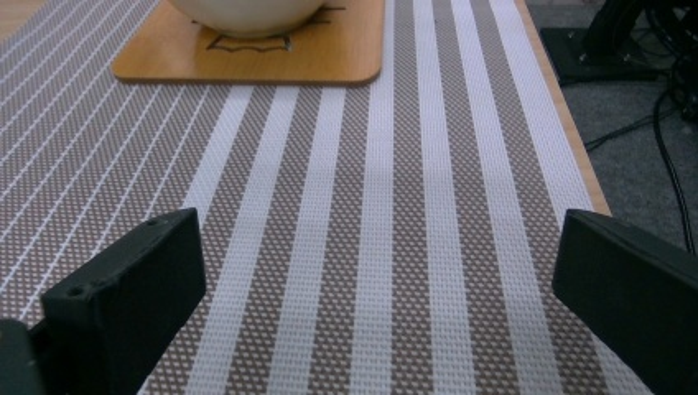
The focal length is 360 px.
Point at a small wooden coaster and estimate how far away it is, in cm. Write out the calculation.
Pixel: (328, 53)
Opposite edges: (127, 42), (381, 42)
Span in the image = 381 − 127 = 254 px
Physical span ≈ 14.1 cm
Depth = focal length × physical span ÷ span in the image = 360 × 14.1 ÷ 254 = 20.0 cm
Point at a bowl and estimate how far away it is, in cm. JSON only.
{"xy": [242, 18], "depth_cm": 17.6}
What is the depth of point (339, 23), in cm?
20.0
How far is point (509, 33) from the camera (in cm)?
19.4
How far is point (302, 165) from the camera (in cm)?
14.5
